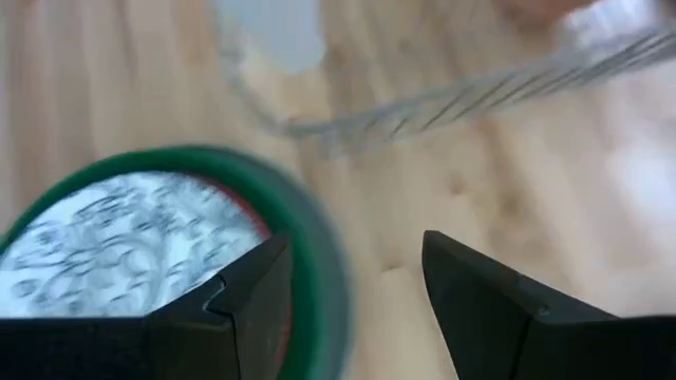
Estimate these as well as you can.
<question>How far ahead of the fingertips, along the gripper's axis, is the green plate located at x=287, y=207 (centimeters)? Round it.</question>
<answer>14 cm</answer>
<question>gripper to the green plate: go left or go right?</question>
<answer>left</answer>
